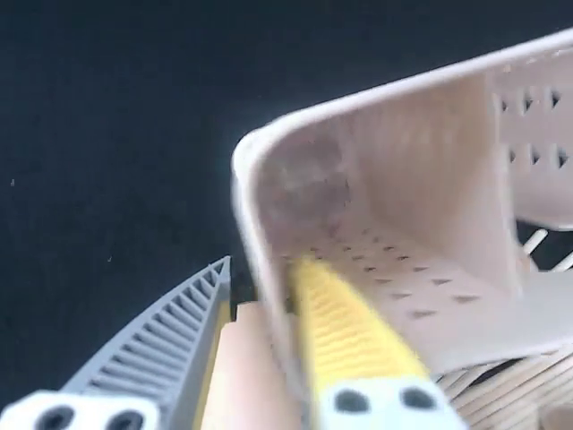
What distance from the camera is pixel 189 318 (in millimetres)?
100

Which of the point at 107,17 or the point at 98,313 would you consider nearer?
the point at 98,313

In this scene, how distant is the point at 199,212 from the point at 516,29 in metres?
0.251

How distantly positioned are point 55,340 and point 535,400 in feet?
0.897

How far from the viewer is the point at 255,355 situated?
23.2cm

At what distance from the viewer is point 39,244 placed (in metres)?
0.244

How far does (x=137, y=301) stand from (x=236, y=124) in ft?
0.404

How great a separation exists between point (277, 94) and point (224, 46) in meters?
0.049

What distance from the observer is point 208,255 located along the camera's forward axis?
0.243 m

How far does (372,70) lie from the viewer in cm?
27.7

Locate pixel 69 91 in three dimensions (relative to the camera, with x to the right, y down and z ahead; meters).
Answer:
(-0.135, -0.077, 0.267)

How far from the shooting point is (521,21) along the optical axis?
28.5cm

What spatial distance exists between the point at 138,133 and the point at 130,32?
0.075 m

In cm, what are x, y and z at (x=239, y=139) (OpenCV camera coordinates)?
(-2.3, -4.5, 25.9)

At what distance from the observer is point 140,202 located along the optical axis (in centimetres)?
25.0

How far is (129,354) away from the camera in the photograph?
0.088 m

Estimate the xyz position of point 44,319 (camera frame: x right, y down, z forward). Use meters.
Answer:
(-0.133, 0.062, 0.234)

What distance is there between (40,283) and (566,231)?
12.46 inches

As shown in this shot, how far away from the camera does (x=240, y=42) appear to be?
0.274 m
